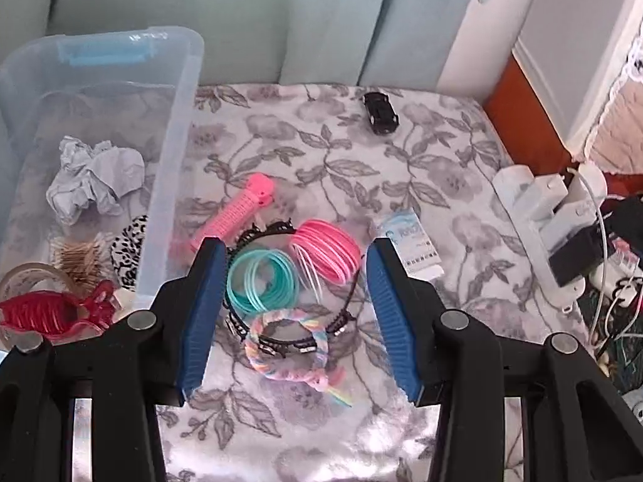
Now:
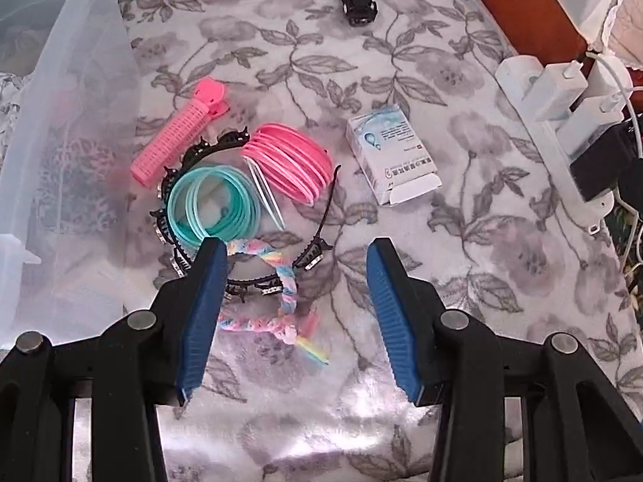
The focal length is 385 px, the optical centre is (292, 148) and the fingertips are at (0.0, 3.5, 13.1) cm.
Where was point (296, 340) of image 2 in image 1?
[326, 387]
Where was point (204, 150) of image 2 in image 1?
[255, 234]
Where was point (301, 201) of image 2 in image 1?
[333, 281]
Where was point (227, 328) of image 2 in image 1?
[269, 377]
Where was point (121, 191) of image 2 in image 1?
[179, 261]
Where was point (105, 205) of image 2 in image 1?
[172, 271]
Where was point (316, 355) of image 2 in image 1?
[342, 399]
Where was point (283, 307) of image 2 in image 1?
[316, 363]
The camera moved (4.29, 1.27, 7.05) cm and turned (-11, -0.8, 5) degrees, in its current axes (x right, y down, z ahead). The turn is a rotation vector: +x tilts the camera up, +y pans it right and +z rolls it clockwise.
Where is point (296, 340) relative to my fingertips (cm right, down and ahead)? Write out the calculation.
Same point in image 1: (326, 387)
Lens distortion: too large to triangulate
Depth ≈ 22.0 cm
Right of the camera ≈ 0.2 cm
Down from the camera ≈ 12.0 cm
From the fingertips = (right, down, depth) - fingertips = (0.2, 12.0, 22.0) - (0.0, 3.5, 13.1) = (0.2, 8.5, 8.9) cm
If I closed now, would that point be between the fingertips? no
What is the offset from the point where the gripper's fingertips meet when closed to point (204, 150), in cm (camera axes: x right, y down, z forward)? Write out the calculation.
Same point in image 1: (255, 234)
Lens distortion: small
Corrected for the turn = (255, 234) rotated by (11, 0.8, -5) degrees = (266, 161)
Parallax in x = 266 - 204 = 62 px
Pixels from centre = 266 - 292 = -26 px
Depth = (focal length · move right - pixels from centre · move ahead) / parallax = (385 · 4.29 - (-26) · 7.05) / 62 = (1651.65 - (-183.3)) / 62 = 1834.95 / 62 = 29.6 cm
Right of the camera = (x - centre x) · depth / focal length = (204 - 292) · 29.6 / 385 = -6.8 cm
Down from the camera = (y - centre y) · depth / focal length = (150 - 148) · 29.6 / 385 = 0.2 cm
From the fingertips = (right, down, depth) - fingertips = (-6.8, 0.2, 29.6) - (0.0, 3.5, 13.1) = (-6.8, -3.3, 16.5) cm
If I closed now, would that point be between the fingertips? no
